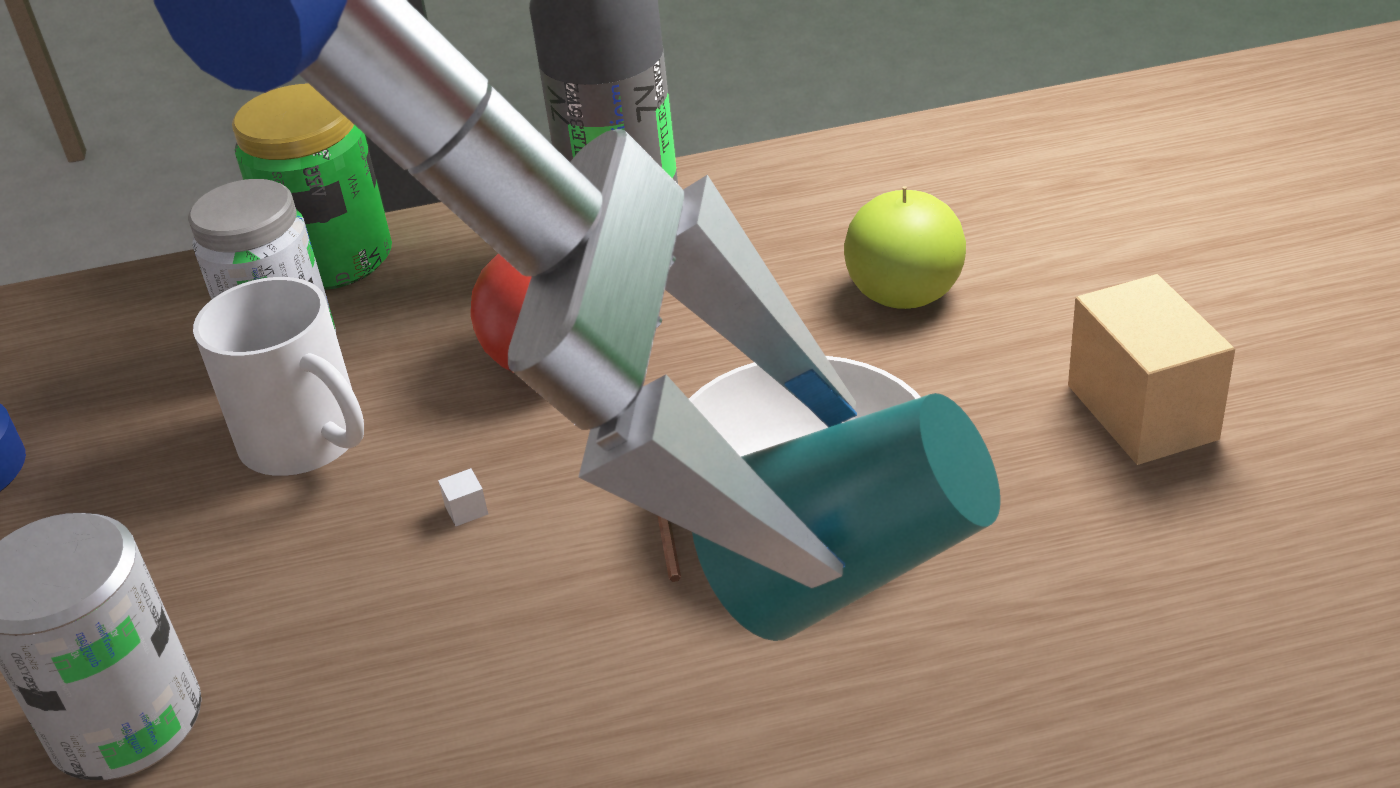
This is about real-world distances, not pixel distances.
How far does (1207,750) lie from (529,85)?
2.581 metres

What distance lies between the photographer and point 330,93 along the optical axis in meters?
0.490

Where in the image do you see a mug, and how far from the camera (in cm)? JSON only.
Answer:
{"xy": [282, 379], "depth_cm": 84.0}

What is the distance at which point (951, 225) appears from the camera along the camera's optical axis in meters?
0.919

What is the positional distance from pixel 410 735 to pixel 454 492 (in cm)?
14.9

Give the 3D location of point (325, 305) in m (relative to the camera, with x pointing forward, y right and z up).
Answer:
(0.855, -0.209, 0.049)

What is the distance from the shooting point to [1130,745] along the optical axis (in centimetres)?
68.7

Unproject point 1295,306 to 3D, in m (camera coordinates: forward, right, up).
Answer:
(0.922, 0.358, 0.053)

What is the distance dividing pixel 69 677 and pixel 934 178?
65.2 centimetres

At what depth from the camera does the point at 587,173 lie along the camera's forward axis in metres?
0.569

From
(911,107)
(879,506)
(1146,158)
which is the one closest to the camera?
(879,506)

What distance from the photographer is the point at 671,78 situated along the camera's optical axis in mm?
3047

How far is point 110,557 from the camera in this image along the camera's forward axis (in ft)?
2.224

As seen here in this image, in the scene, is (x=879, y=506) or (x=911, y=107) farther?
(x=911, y=107)

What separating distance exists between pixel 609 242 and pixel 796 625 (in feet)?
0.622

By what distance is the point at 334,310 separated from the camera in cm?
100.6

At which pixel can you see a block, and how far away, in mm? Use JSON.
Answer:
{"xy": [463, 497], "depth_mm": 826}

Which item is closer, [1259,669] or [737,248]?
[737,248]

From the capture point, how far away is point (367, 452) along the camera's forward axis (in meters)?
0.890
